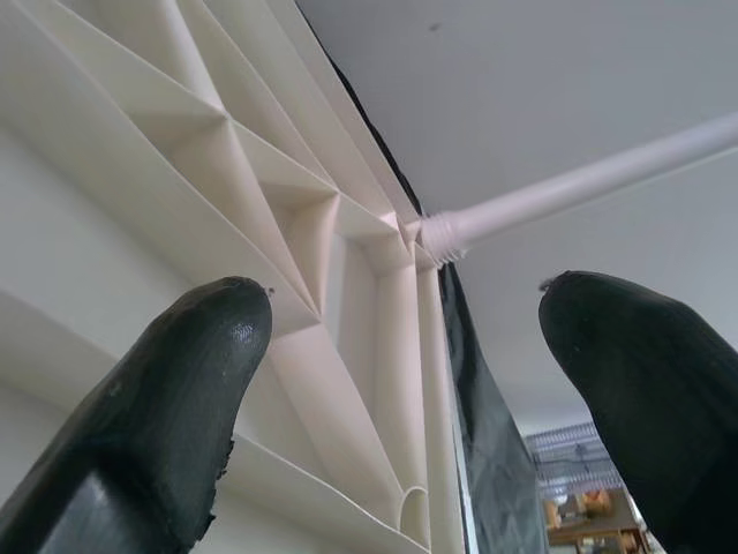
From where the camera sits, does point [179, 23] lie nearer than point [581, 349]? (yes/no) no
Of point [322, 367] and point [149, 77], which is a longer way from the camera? point [322, 367]
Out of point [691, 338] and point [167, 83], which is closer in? point [691, 338]
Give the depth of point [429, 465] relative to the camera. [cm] 28.7
